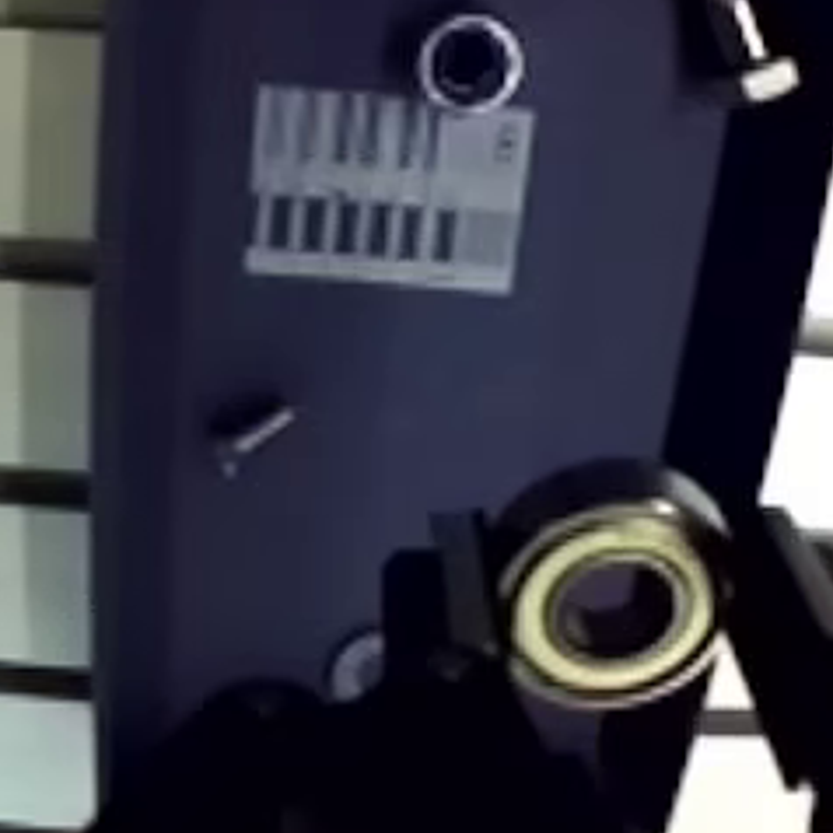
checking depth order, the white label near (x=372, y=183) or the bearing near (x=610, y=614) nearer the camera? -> bearing
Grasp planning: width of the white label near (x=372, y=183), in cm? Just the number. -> 3.6
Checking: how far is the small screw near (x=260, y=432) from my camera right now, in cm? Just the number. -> 25.8
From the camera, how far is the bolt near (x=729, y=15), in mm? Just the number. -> 222
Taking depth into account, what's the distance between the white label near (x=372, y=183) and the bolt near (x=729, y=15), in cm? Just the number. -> 7.2
